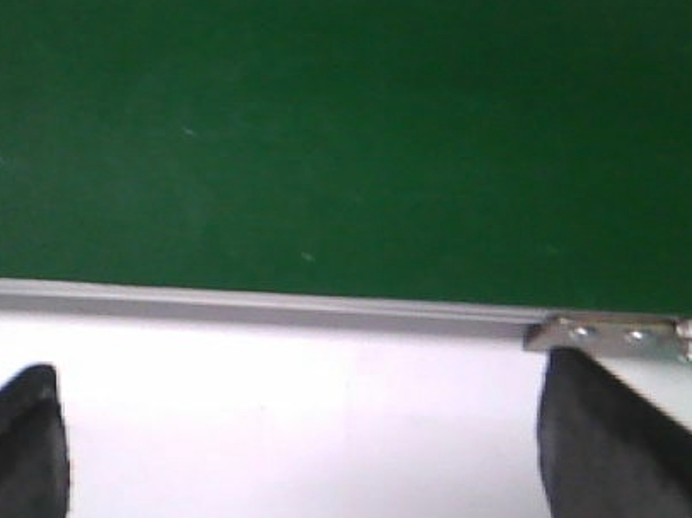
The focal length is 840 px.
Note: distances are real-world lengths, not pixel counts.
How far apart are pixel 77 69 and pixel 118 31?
1.8 centimetres

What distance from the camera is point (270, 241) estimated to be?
0.837ft

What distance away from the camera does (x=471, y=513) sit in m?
0.309

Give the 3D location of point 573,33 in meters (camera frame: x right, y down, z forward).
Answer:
(0.072, -0.071, 0.266)

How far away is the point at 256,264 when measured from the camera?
0.254m

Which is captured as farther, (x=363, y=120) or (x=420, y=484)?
(x=420, y=484)

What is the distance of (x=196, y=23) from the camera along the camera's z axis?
27.0cm

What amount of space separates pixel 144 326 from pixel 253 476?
0.069 metres

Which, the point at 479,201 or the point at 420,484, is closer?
the point at 479,201

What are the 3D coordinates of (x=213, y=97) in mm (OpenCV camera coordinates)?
(-42, -52, 265)

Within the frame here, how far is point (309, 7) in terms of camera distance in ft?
0.885

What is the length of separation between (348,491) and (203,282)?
0.343 feet

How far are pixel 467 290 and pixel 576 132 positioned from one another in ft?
0.197

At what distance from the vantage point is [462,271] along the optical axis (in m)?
0.252

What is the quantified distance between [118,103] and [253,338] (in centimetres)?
10.5

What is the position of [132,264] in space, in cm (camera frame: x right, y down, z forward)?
(-6.6, 0.2, 25.5)

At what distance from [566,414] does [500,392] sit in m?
0.212

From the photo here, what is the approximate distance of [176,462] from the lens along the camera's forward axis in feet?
1.024

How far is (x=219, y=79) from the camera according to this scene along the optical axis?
0.266 meters

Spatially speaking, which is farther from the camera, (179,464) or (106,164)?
(179,464)

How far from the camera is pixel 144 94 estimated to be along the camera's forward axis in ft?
0.870
